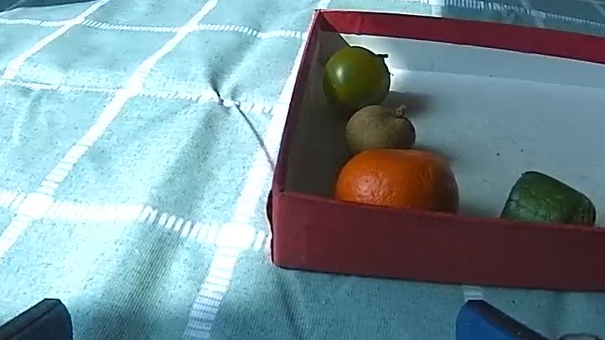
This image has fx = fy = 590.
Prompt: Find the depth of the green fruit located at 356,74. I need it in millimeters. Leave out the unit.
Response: 283

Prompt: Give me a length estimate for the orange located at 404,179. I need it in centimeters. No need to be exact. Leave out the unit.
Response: 4

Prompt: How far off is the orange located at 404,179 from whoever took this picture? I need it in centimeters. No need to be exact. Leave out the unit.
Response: 19

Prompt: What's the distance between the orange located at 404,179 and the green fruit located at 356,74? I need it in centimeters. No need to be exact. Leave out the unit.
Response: 10

